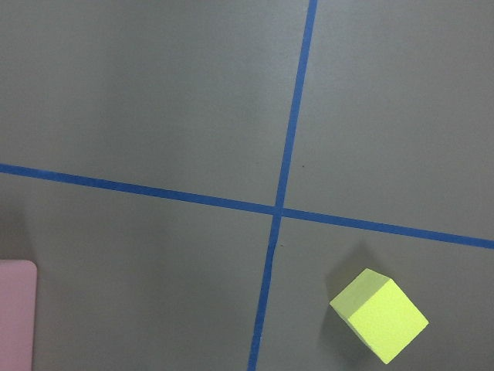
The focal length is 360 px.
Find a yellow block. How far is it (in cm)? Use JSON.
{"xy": [373, 305], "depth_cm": 35.2}
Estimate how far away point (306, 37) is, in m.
0.425
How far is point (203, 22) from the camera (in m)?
0.419
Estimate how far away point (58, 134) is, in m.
0.399
